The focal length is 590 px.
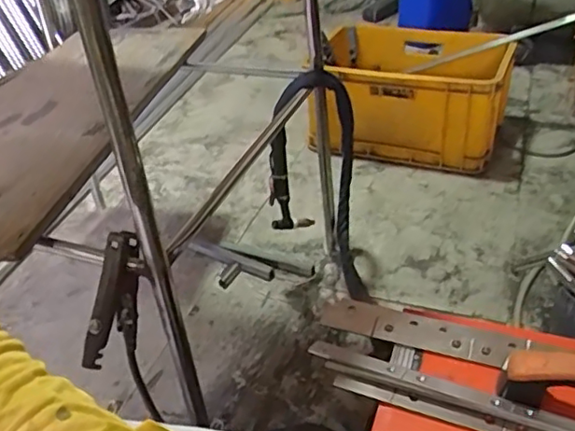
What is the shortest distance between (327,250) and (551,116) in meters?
0.931

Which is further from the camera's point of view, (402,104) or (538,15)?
(538,15)

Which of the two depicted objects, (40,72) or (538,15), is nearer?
(40,72)

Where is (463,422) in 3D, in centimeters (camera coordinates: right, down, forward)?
(16.1, 18.9, 53.6)

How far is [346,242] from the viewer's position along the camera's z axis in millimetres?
1334

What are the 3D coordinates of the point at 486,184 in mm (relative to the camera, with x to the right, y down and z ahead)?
(523, -82, 1536)

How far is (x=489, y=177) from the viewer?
1.608 metres

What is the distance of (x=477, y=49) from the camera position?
5.316 feet

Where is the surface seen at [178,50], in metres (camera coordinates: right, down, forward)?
(-0.228, -0.346, 1.229)

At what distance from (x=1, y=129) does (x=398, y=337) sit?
0.692 meters

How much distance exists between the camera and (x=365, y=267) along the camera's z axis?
1.307 metres

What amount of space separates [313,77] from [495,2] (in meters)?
1.432

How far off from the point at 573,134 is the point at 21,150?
4.918ft

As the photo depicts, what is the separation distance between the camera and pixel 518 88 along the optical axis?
81.99 inches

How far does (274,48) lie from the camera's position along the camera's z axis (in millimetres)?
2806

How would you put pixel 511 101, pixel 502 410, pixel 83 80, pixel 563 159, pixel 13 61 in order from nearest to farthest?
pixel 502 410 < pixel 83 80 < pixel 563 159 < pixel 511 101 < pixel 13 61

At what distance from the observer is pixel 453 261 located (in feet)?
4.232

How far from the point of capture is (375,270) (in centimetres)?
130.2

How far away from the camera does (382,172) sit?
162.1 cm

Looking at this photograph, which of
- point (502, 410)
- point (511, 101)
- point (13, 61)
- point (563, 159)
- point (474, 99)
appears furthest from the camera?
point (13, 61)

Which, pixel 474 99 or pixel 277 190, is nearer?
pixel 277 190

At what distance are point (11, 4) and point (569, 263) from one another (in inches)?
90.57

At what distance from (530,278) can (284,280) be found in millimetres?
510
